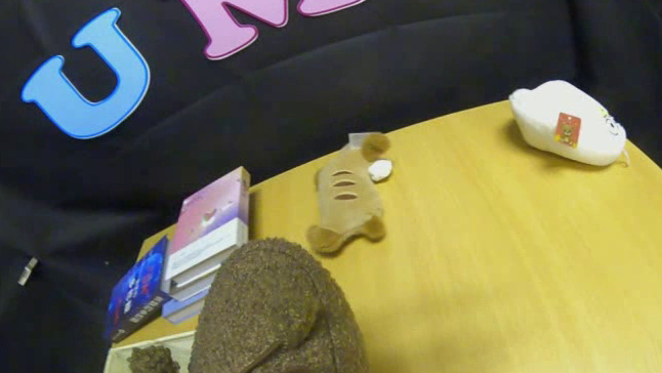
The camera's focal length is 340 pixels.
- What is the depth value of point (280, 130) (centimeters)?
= 76.7
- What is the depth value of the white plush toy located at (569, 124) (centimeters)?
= 37.8
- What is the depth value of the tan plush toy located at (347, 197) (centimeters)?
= 50.6
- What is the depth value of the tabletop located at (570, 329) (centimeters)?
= 26.3
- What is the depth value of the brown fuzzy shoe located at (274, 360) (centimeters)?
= 10.2
